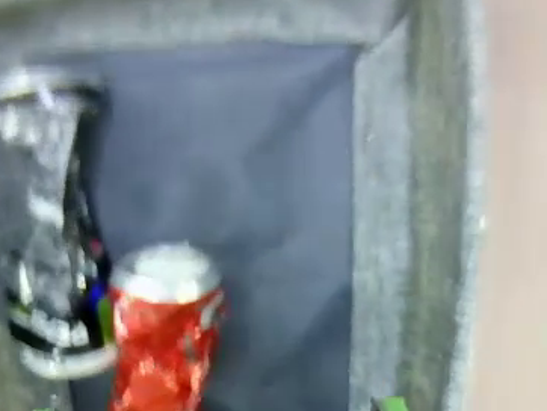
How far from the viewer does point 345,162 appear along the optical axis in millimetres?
267

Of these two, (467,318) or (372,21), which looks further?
(372,21)

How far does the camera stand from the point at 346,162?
0.875 ft

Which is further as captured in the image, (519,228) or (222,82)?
(519,228)

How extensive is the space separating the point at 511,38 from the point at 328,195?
0.14 meters

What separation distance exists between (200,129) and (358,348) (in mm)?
138

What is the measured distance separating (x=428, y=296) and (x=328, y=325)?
0.176 ft

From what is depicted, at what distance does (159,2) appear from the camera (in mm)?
237

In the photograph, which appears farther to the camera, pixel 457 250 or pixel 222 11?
pixel 222 11

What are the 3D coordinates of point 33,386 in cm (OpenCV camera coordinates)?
(-12.8, 9.7, 26.6)

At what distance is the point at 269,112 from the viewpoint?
261 mm

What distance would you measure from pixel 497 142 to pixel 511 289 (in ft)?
0.27

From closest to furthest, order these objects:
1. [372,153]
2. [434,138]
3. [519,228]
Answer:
[434,138]
[372,153]
[519,228]

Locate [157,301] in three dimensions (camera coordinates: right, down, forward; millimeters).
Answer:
(-47, 39, 221)

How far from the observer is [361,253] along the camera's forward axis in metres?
0.27

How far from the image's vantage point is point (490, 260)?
292 mm

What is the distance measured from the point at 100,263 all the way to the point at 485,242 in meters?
0.20

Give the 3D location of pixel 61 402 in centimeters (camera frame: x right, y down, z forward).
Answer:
(-11.5, 10.7, 27.1)

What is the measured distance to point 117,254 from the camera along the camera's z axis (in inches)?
10.52

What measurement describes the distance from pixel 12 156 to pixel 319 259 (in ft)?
0.52

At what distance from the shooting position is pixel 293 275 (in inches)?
10.82

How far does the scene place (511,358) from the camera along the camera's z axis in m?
0.30

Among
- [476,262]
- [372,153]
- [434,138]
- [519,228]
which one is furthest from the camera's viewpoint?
[519,228]
